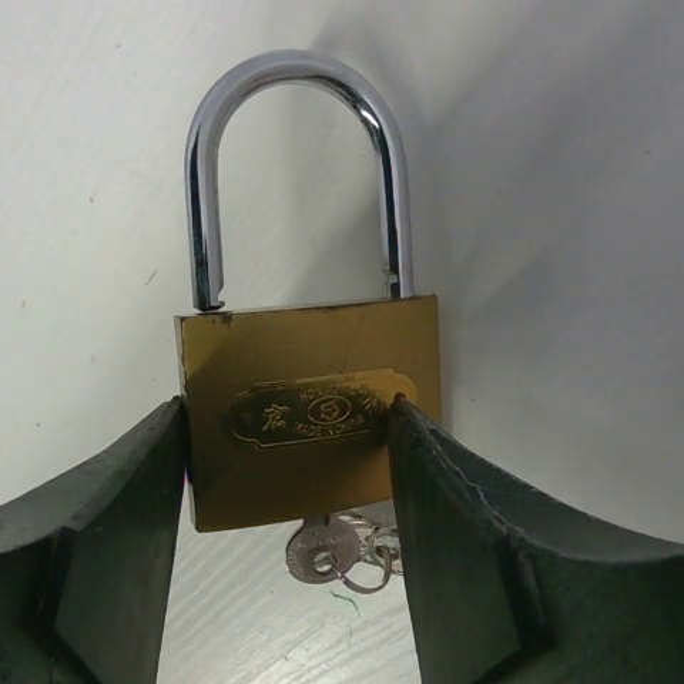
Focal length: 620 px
Query: So how far away from us is the padlock in this picture?
a: 15 centimeters
b: 24 centimeters
Result: a
Query: Between the small key @ 324,555 and the steel shackle @ 277,67, how far is it?
a: 13 centimeters
b: 25 centimeters
c: 47 centimeters
d: 7 centimeters
Result: a
Query: What does the padlock measure lengthwise?
a: 18 centimeters
b: 8 centimeters
c: 12 centimeters
Result: c
Query: Measured side to side, is the padlock larger than 8.7 centimeters?
a: No
b: Yes
Result: a
Query: Give me the depth of the steel shackle.
a: 16 centimeters
b: 32 centimeters
c: 61 centimeters
Result: a
